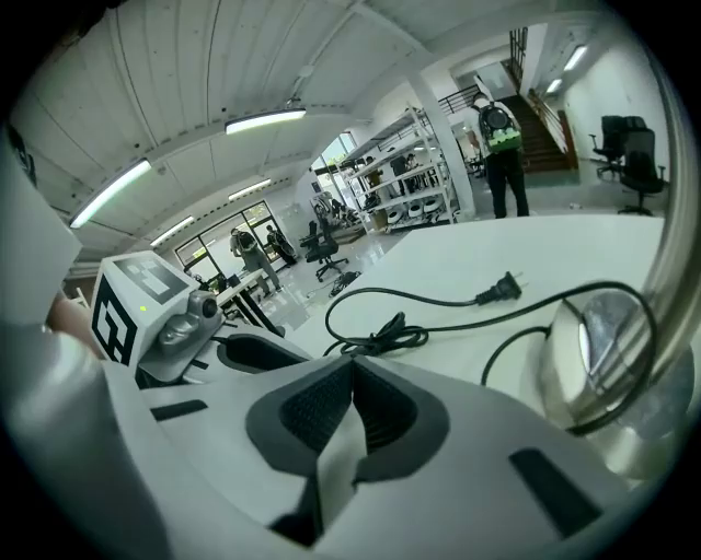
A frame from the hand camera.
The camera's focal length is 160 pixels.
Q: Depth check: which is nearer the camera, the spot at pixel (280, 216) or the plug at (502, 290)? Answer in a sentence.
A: Of the spot at pixel (280, 216) and the plug at (502, 290), nearest the camera position is the plug at (502, 290).
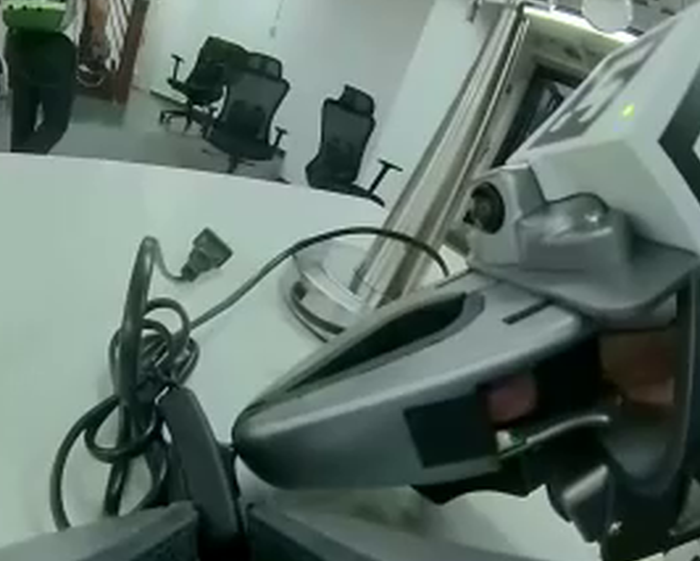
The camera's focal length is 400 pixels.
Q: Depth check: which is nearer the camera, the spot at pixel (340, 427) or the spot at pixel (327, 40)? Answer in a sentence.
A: Of the spot at pixel (340, 427) and the spot at pixel (327, 40), nearest the camera position is the spot at pixel (340, 427).
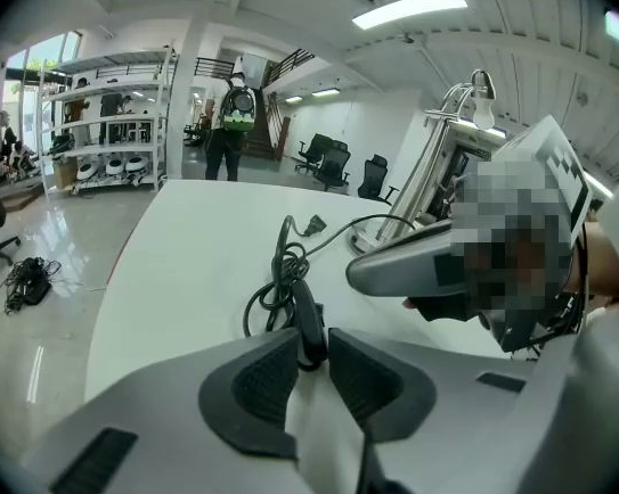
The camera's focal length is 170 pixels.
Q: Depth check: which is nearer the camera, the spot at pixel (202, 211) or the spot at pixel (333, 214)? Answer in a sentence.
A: Of the spot at pixel (202, 211) and the spot at pixel (333, 214), nearest the camera position is the spot at pixel (202, 211).
